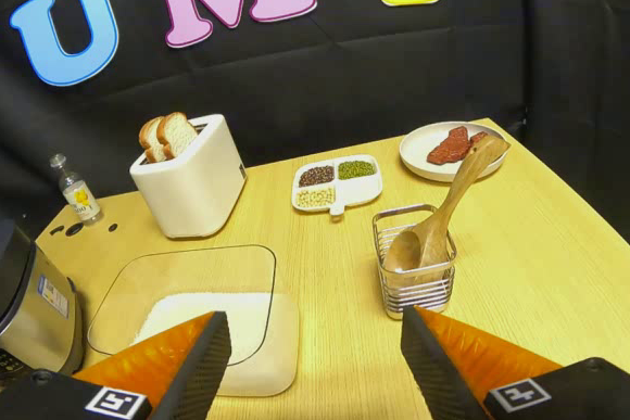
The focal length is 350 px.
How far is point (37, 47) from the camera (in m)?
0.628
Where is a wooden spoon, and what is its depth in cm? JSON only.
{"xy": [443, 210], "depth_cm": 32.4}
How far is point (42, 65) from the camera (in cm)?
65.4
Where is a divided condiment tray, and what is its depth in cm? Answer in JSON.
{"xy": [336, 182], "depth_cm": 62.6}
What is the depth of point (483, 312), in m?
0.321
